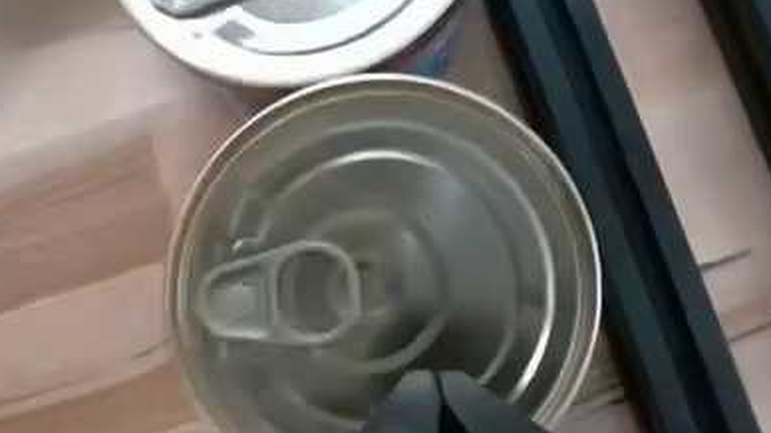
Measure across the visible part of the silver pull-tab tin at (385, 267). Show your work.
Real span ≈ 8.4 cm
Edges: (172, 329), (584, 210)
Apparent span = √((584 - 172)² + (329 - 210)²) = 429 px
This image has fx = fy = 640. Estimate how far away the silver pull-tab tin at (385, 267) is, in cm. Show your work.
Depth = focal length · real span / apparent span = 640 · 8.4 / 429 = 12.5 cm
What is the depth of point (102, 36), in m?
0.188
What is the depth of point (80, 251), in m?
0.180
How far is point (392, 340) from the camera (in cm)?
12.7
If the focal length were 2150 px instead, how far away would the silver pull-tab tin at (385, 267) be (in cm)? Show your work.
Depth = focal length · real span / apparent span = 2150 · 8.4 / 429 = 42.1 cm
